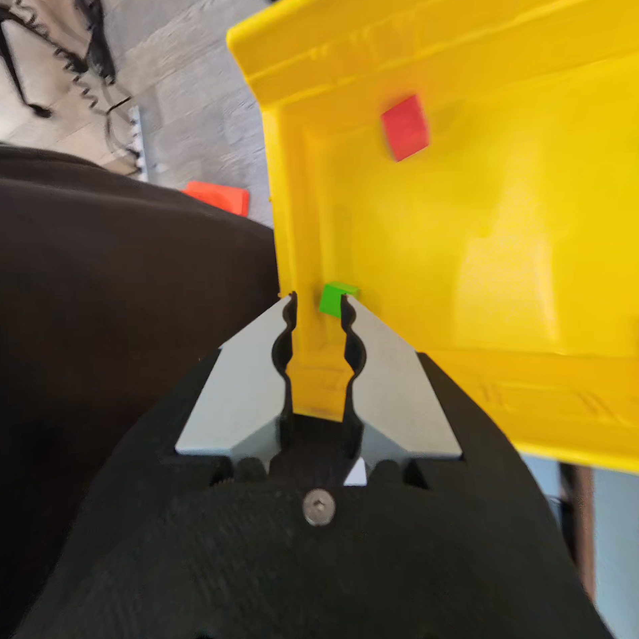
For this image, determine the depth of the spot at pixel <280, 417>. 7.1cm.
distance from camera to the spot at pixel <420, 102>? 17.9cm.
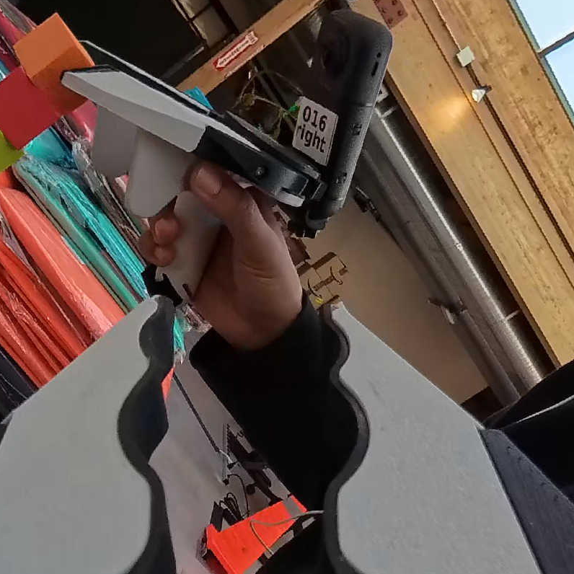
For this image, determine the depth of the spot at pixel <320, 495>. 41.9cm.
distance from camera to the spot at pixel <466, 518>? 7.6cm.
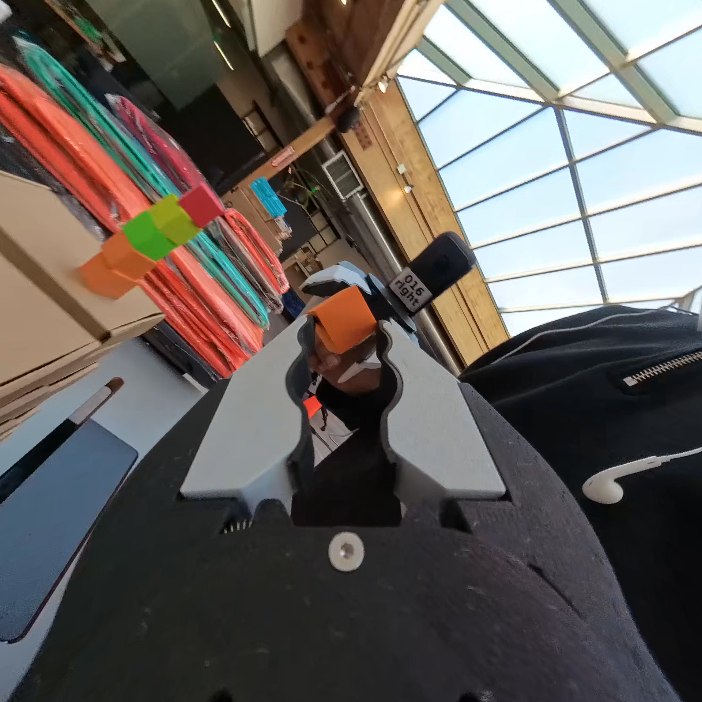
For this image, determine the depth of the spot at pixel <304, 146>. 473.3cm.
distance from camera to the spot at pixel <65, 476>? 38.1cm.
